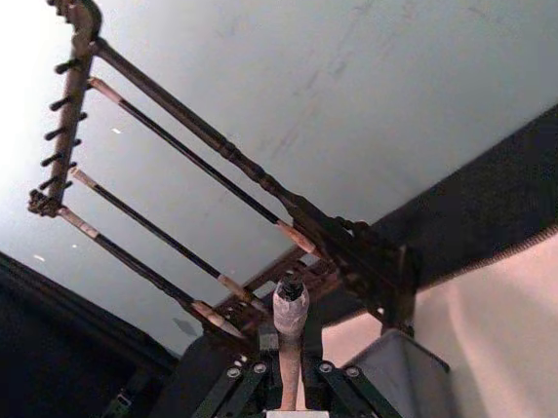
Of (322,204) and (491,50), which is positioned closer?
(491,50)

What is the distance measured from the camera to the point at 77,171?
37.3 centimetres

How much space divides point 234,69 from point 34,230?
724 millimetres

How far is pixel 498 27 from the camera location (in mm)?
324

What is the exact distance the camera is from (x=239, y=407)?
4.58 inches

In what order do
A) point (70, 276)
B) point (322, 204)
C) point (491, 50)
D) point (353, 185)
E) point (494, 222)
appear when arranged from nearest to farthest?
point (494, 222)
point (491, 50)
point (353, 185)
point (322, 204)
point (70, 276)

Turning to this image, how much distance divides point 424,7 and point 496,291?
242mm

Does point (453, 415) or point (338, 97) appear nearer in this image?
point (453, 415)

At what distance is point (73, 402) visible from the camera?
0.939 meters

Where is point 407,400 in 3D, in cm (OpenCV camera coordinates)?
(6.8, 10.3, 20.4)

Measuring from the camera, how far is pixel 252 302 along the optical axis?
0.406m

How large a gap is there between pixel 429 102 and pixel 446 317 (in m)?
0.212

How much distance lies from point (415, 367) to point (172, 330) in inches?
35.06

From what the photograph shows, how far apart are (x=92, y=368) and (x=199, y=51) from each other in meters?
0.921

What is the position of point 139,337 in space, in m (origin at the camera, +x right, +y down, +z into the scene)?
(-0.398, 0.366, 1.077)

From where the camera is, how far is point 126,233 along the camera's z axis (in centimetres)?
75.5

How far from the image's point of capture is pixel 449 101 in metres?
0.377

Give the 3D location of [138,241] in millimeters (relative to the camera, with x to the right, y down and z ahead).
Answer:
(-280, 64, 757)

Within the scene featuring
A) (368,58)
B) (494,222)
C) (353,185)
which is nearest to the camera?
(494,222)

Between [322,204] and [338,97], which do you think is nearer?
[338,97]

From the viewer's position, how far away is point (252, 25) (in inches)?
15.47

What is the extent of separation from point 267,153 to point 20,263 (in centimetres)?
90.9

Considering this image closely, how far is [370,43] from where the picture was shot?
0.366m
